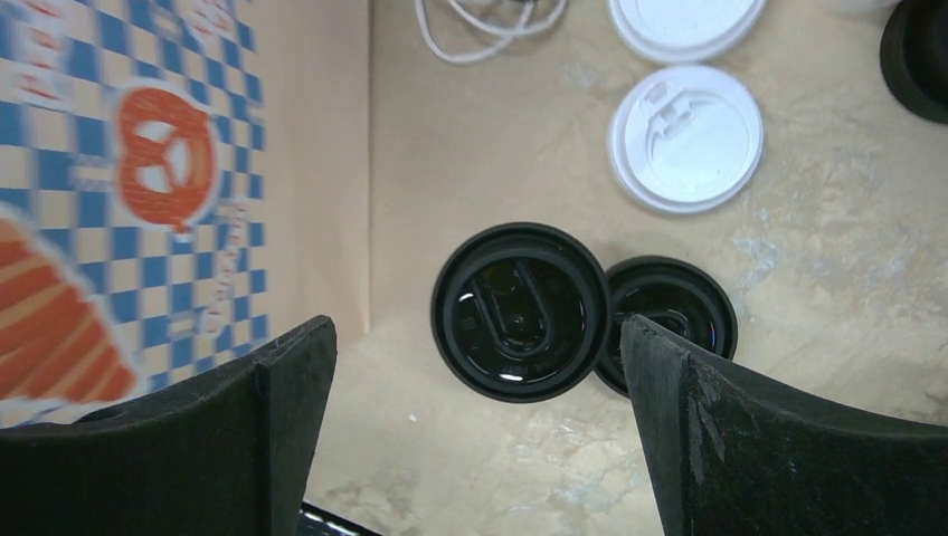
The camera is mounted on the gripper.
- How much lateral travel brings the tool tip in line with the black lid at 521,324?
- 0.8 inches right
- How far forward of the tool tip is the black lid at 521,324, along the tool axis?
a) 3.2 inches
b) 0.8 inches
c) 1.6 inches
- c
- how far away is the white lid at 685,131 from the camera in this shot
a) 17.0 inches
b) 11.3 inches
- b
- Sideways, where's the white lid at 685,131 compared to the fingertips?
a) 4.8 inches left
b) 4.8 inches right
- b
